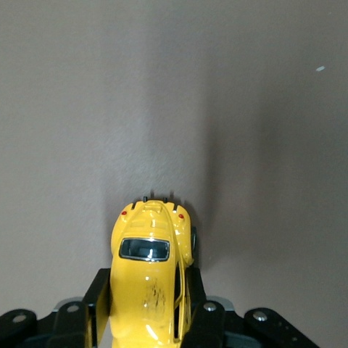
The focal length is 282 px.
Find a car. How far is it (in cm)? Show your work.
Position in the image: (149, 250)
Edges: (111, 272), (184, 274)
Size in pixels = √((184 − 111)² + (274 − 272)²) = 73 px
Actual size ≈ 3.8 cm
Depth = focal length × actual size ÷ size in pixels = 282 × 3.8 ÷ 73 = 14.7 cm
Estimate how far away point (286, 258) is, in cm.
16.2
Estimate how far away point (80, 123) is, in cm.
16.3
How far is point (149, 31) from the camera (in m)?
0.15
